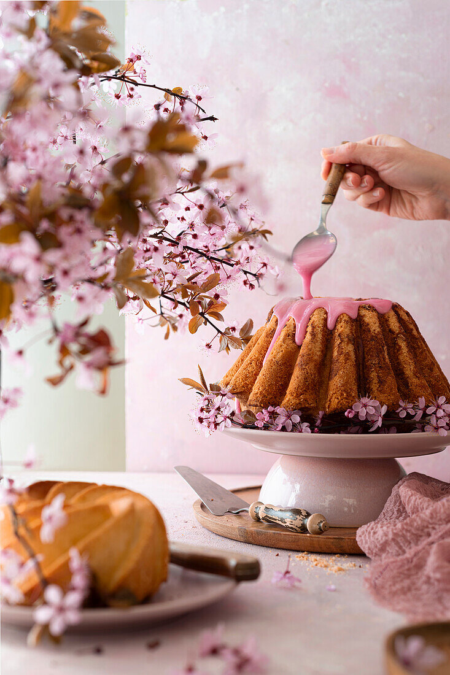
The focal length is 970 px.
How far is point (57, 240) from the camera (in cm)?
81.4
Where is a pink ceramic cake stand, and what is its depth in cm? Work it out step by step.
Position in the image: (336, 469)
Edges: (229, 434), (448, 443)
Size in pixels = √((448 − 229)² + (443 − 434)²) = 219 px
Real size ≈ 26.3 cm
Depth = focal length × real size ÷ size in pixels = 970 × 26.3 ÷ 219 = 116.5 cm
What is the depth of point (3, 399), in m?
0.911
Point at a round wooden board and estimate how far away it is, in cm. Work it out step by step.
Position in the image: (274, 532)
Edges: (194, 512), (362, 552)
Size in pixels = √((362 − 194)² + (552 − 512)²) = 173 px
Real size ≈ 20.3 cm
Depth = focal length × real size ÷ size in pixels = 970 × 20.3 ÷ 173 = 113.8 cm
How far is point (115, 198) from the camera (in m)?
0.816
